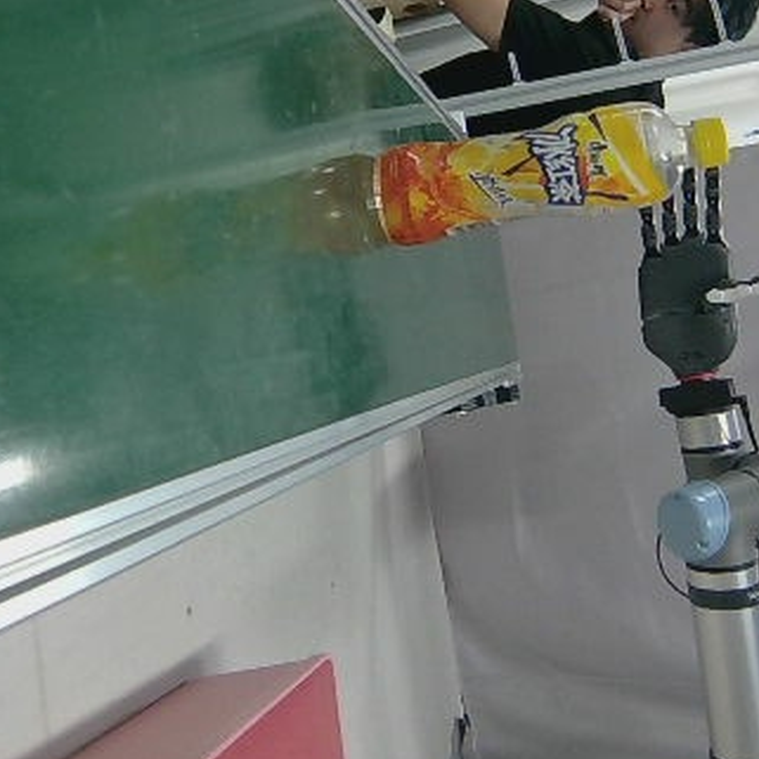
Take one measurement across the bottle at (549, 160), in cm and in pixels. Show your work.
Real size ~ 5.7 cm
Edge pixels: (544, 128), (558, 212)
Size in pixels = sqrt((558 - 544)**2 + (212 - 128)**2) = 85 px
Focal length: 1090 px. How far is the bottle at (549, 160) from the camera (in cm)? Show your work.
Distance = focal length * real size / size in pixels = 1090 * 5.7 / 85 = 73.1 cm
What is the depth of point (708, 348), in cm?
127.3
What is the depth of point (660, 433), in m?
1.591
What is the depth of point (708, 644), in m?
1.140
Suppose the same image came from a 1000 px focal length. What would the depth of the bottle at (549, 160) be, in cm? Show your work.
Distance = focal length * real size / size in pixels = 1000 * 5.7 / 85 = 67.1 cm
